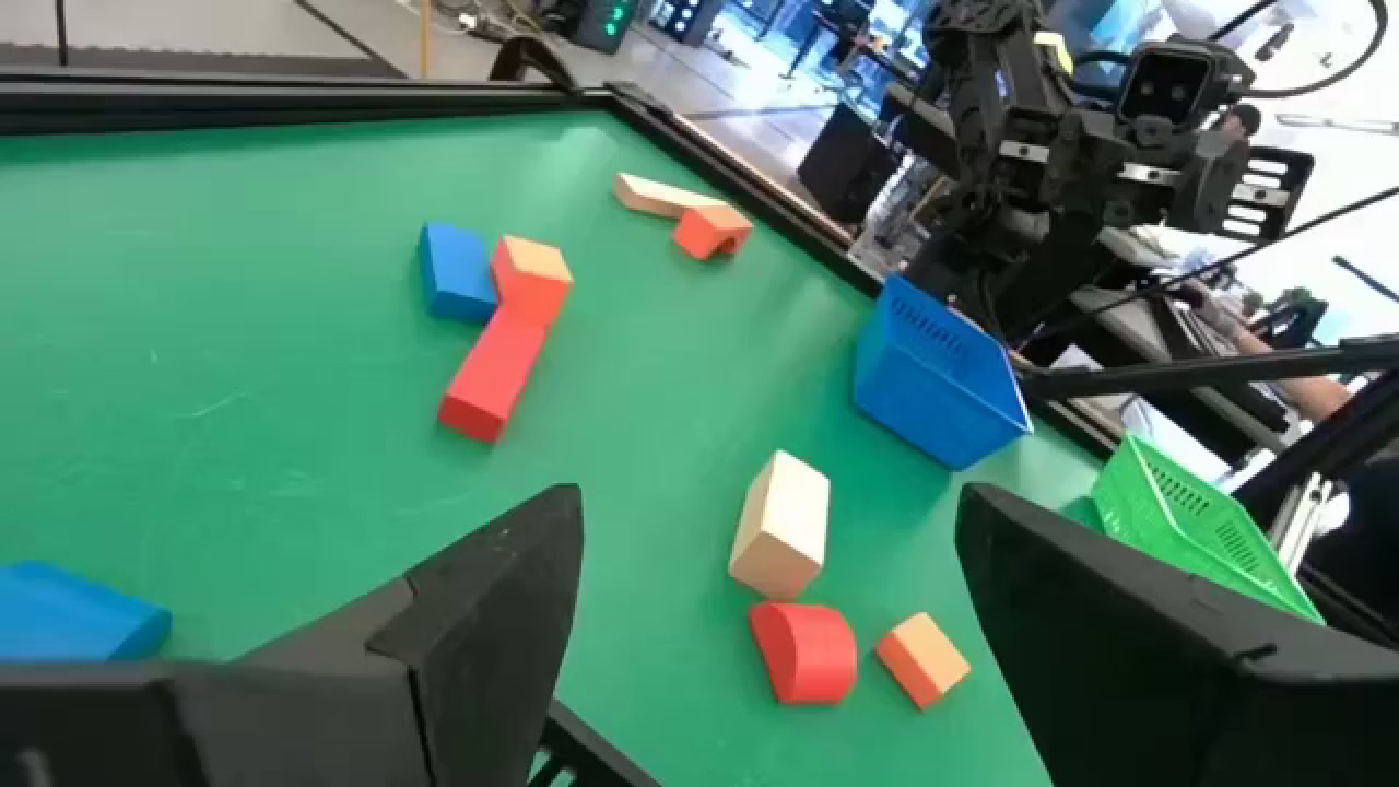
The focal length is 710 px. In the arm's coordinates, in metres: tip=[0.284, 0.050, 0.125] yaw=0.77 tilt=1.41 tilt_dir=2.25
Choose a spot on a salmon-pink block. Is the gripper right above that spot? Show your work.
Salmon-pink block: pixel (532, 274)
Spot straight below the gripper: below the image
Gap right in the image ≈ -0.057 m
Gap up in the image ≈ 0.237 m
Image right, in the arm's axes = (cos(yaw), sin(yaw)) = (cos(0.77), sin(0.77)) = (0.718, 0.696)
Image up, in the arm's axes = (-sin(yaw), cos(yaw)) = (-0.696, 0.718)
Move = gap right × image right + gap up × image up = -0.057 × (0.718, 0.696) + 0.237 × (-0.696, 0.718) = (-0.206, 0.130) m
Goal = tip + move = (0.284, 0.050) + (-0.206, 0.130) = (0.078, 0.180) m
Length of the move = √((-0.206)² + 0.130²) = 0.244 m
Lined up (within 0.02 m)? 0.244 ≥ 0.02, so no
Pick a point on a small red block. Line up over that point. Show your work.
Small red block: pixel (803, 632)
Spot straight below the gripper: below the image
Gap right in the image ≈ 0.090 m
Gap up in the image ≈ 0.097 m
Image right, in the arm's axes = (cos(yaw), sin(yaw)) = (cos(0.77), sin(0.77)) = (0.718, 0.696)
Image up, in the arm's axes = (-sin(yaw), cos(yaw)) = (-0.696, 0.718)
Move = gap right × image right + gap up × image up = 0.090 × (0.718, 0.696) + 0.097 × (-0.696, 0.718) = (-0.003, 0.132) m
Goal = tip + move = (0.284, 0.050) + (-0.003, 0.132) = (0.281, 0.182) m
Length of the move = √((-0.003)² + 0.132²) = 0.132 m
Already lined up (within 0.02 m)? 0.132 ≥ 0.02, so no
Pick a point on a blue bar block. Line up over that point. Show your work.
Blue bar block: pixel (464, 298)
Spot straight below the gripper: below the image
Gap right in the image ≈ -0.079 m
Gap up in the image ≈ 0.222 m
Image right, in the arm's axes = (cos(yaw), sin(yaw)) = (cos(0.77), sin(0.77)) = (0.718, 0.696)
Image up, in the arm's axes = (-sin(yaw), cos(yaw)) = (-0.696, 0.718)
Move = gap right × image right + gap up × image up = -0.079 × (0.718, 0.696) + 0.222 × (-0.696, 0.718) = (-0.211, 0.104) m
Goal = tip + move = (0.284, 0.050) + (-0.211, 0.104) = (0.073, 0.154) m
Length of the move = √((-0.211)² + 0.104²) = 0.235 m
Already lined up (within 0.02 m)? 0.235 ≥ 0.02, so no
